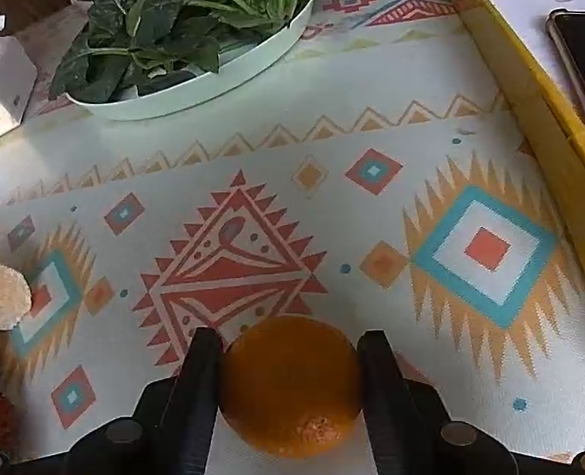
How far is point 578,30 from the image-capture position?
0.609ft

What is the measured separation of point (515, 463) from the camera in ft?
0.229

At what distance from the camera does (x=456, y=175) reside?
0.566 ft

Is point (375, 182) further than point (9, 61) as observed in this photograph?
No

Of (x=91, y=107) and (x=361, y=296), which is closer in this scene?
(x=361, y=296)

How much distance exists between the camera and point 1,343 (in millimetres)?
182

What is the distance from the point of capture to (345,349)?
0.114m

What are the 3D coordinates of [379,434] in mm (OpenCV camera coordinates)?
(19, 43, 95)

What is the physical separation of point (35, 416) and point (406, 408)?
0.142 meters

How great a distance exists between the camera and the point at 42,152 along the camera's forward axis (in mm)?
275

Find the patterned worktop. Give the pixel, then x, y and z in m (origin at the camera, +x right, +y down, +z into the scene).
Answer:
[232,181], at (-0.026, -0.024, 0.204)

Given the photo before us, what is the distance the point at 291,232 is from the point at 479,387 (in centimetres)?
8.9

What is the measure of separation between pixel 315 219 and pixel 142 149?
115 millimetres

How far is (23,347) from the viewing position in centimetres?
17.7

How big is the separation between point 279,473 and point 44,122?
292 mm

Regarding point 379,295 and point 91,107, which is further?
point 91,107

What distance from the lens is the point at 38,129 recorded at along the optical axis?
0.982 feet

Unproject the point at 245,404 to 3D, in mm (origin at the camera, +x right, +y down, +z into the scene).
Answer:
(-11, 40, 109)
